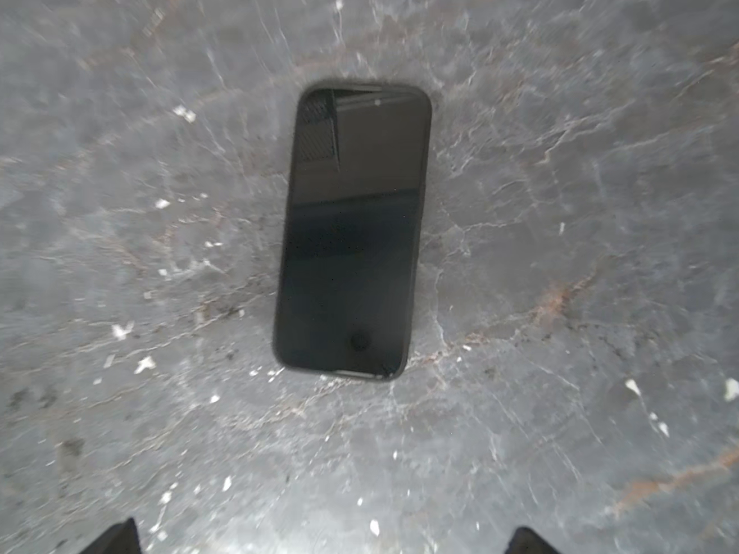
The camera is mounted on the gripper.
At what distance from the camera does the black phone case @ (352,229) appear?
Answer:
Estimated at 20.8 cm.
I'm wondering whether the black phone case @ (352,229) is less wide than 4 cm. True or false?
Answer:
False.
